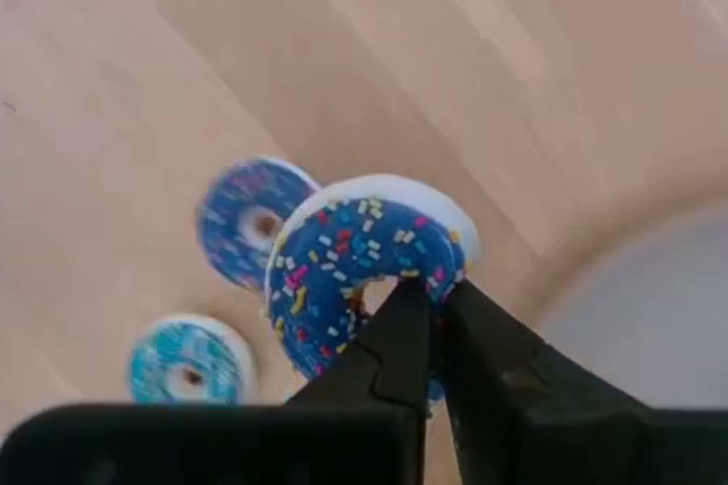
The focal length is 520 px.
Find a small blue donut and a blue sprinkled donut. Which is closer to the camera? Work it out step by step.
Small blue donut: pixel (261, 189), depth ≈ 18.7 cm
Blue sprinkled donut: pixel (378, 226), depth ≈ 10.0 cm
Depths: 10.0 < 18.7
Closer to the camera: blue sprinkled donut
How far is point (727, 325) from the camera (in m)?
0.185
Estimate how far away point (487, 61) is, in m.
0.181
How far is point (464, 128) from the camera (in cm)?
18.6
